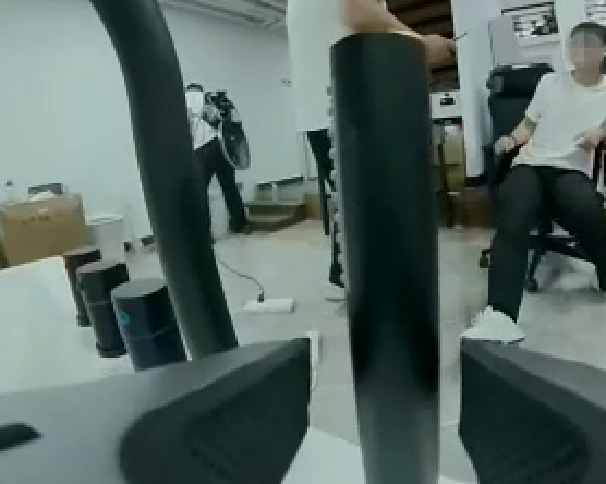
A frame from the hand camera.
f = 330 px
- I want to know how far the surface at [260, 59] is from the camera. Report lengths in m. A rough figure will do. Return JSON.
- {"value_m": 4.2}
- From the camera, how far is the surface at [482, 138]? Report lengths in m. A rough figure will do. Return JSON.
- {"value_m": 2.6}
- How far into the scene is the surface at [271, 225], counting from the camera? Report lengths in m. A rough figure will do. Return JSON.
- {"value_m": 3.5}
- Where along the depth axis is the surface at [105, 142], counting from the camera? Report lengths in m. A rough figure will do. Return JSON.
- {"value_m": 3.0}
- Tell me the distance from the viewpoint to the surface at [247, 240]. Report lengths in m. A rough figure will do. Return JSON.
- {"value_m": 3.2}
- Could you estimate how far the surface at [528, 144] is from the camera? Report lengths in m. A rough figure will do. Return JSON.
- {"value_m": 1.3}
